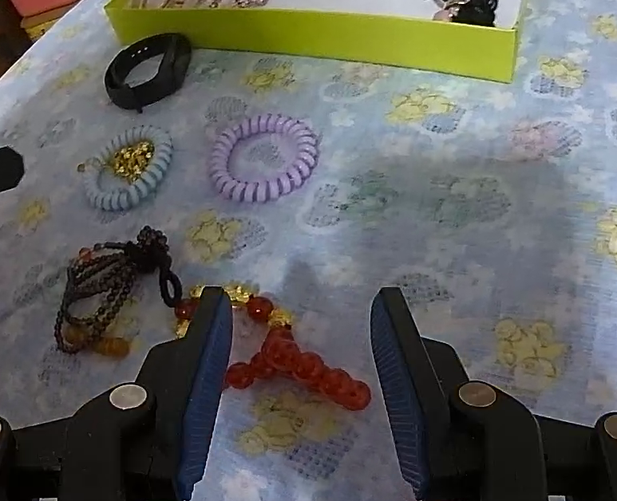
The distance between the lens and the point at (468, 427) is 0.076 m.
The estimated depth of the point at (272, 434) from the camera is 0.160 m.
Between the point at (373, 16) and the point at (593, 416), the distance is 0.204 m.
